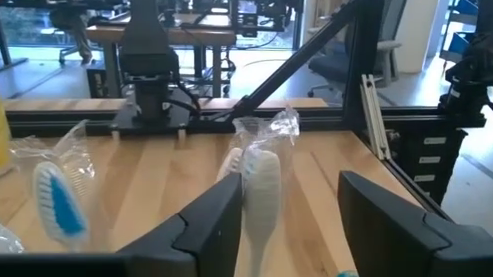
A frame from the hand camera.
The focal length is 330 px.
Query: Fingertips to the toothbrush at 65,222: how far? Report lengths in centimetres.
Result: 8.7 cm
